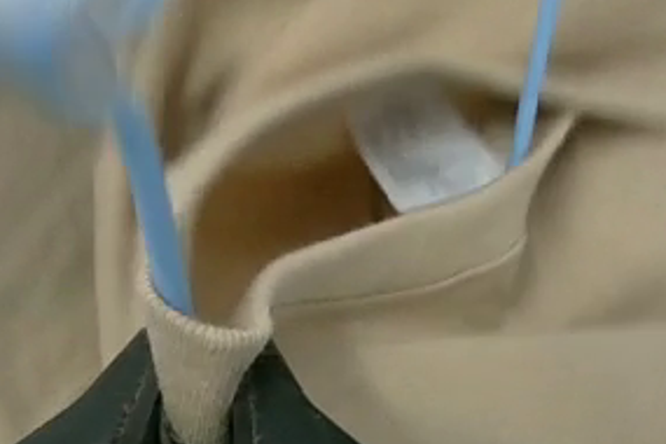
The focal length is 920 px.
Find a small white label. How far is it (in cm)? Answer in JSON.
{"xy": [421, 153], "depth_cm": 22.6}
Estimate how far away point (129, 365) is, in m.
0.125
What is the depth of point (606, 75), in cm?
23.4
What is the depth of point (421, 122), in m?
0.230
